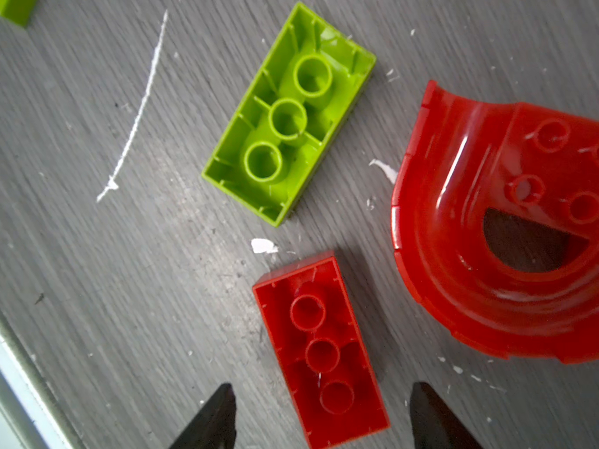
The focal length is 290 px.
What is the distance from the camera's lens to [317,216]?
0.406 feet

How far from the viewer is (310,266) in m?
0.102

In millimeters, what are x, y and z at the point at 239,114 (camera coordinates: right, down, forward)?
(-20, -35, 104)

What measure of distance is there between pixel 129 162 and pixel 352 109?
9.5 cm

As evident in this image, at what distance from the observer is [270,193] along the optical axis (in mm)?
116

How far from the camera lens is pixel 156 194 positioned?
0.132 metres

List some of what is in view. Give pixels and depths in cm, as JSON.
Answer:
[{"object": "upturned red brick", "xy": [324, 360], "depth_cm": 10.7}, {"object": "green brick", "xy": [287, 114], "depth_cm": 10.6}, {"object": "red arch", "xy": [538, 237], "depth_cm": 11.2}]

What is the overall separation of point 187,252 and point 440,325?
0.367ft

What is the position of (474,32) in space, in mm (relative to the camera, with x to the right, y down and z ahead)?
(70, -71, 111)

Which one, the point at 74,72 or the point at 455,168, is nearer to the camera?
the point at 455,168

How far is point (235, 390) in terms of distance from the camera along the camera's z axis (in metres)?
0.133

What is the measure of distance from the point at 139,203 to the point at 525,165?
14.6 cm

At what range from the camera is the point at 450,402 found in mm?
121

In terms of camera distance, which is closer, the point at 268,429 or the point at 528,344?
the point at 528,344

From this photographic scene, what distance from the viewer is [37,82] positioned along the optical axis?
5.33 inches

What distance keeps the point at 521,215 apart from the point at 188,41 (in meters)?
0.139

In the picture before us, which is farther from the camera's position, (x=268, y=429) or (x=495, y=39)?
(x=268, y=429)

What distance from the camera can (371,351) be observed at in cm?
12.4
